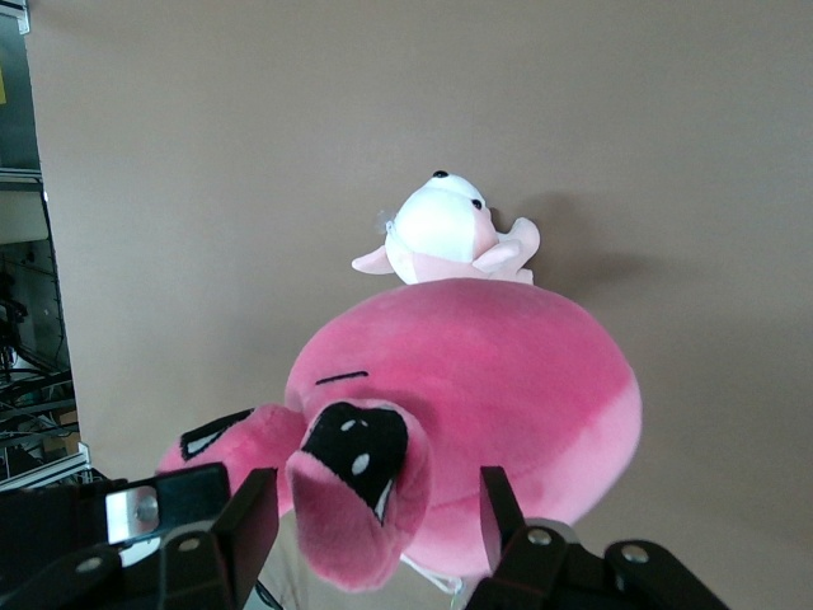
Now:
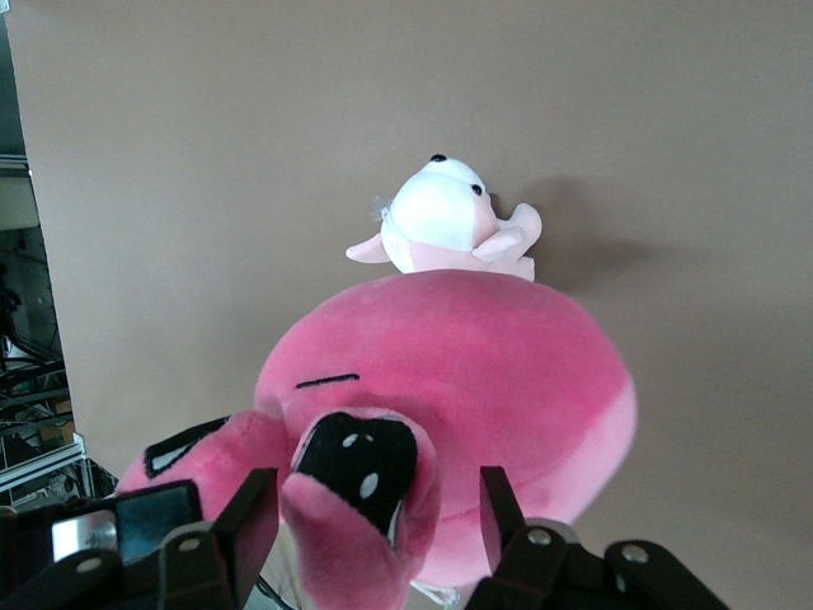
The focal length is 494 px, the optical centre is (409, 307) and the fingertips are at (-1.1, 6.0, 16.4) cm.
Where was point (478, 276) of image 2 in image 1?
[486, 284]
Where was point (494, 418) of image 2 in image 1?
[488, 413]
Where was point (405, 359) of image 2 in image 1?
[409, 358]
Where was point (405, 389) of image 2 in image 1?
[407, 385]
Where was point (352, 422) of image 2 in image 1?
[352, 410]
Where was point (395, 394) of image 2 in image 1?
[397, 389]
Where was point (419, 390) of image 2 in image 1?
[419, 386]
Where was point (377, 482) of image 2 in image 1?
[368, 462]
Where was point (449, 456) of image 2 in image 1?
[444, 447]
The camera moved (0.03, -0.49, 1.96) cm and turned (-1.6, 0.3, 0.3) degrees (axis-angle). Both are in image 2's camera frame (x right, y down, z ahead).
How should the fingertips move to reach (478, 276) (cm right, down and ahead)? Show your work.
Match in image 1: (486, 284)
Lens distortion: small
Without the rotation = (486, 284) rotated by (1.6, -0.3, -0.3) degrees = (483, 270)
Parallax in y = 270 - 276 = -6 px, too small to triangulate
Depth by eye: about 21.8 cm
Right of the camera = (x - centre x) * depth / focal length = (478 - 409) * 21.8 / 494 = 3.0 cm
Down from the camera = (y - centre y) * depth / focal length = (276 - 307) * 21.8 / 494 = -1.4 cm
Offset = (right, down, depth) - fingertips = (3.0, -1.4, 21.8) - (-1.1, 6.0, 16.4) = (4.1, -7.4, 5.4) cm
If I closed now, would that point be between the fingertips? no
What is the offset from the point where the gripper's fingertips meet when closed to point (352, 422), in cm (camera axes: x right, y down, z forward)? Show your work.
Match in image 1: (352, 410)
Lens distortion: small
Without the rotation = (352, 410) rotated by (1.6, -0.3, -0.3) degrees = (350, 396)
Parallax in y = 396 - 422 = -26 px
Pixels from centre = 396 - 307 = 89 px
Depth = (focal length * move down - pixels from centre * move ahead) / parallax = (494 * (-0.49) - 89 * 1.96) / (-26) = (-242.06 - 174.44) / (-26) = -416.5 / (-26) = 16.0 cm
Right of the camera = (x - centre x) * depth / focal length = (352 - 409) * 16.0 / 494 = -1.8 cm
Down from the camera = (y - centre y) * depth / focal length = (422 - 307) * 16.0 / 494 = 3.7 cm
Offset = (right, down, depth) - fingertips = (-1.8, 3.7, 16.0) - (-1.1, 6.0, 16.4) = (-0.7, -2.3, -0.4) cm
If I closed now, would that point be between the fingertips? no
